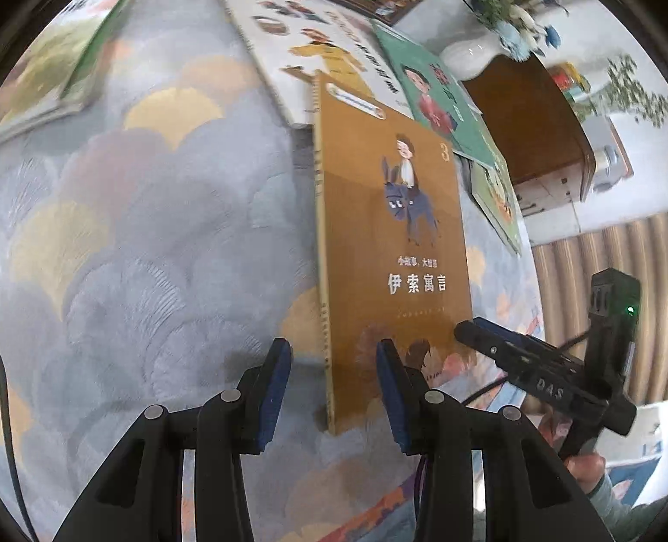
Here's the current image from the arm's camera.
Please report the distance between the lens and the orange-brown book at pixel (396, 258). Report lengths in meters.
The orange-brown book at pixel (396, 258) appears at a camera distance of 0.165 m.

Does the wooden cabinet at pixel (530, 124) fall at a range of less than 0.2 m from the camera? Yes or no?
no

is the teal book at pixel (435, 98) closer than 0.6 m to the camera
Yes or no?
yes

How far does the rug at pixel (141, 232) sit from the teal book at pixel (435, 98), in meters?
The teal book at pixel (435, 98) and the rug at pixel (141, 232) sit about 0.331 m from each other.

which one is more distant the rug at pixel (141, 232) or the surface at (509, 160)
In this photo, of the rug at pixel (141, 232) and the surface at (509, 160), the more distant one is the surface at (509, 160).

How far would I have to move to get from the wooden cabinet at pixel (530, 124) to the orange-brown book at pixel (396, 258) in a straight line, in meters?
The distance of the wooden cabinet at pixel (530, 124) from the orange-brown book at pixel (396, 258) is about 0.591 m.

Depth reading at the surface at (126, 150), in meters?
The distance from the camera to the surface at (126, 150) is 0.089 m.

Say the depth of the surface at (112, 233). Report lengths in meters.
As far as I can tell, the surface at (112, 233) is 0.083 m from the camera.

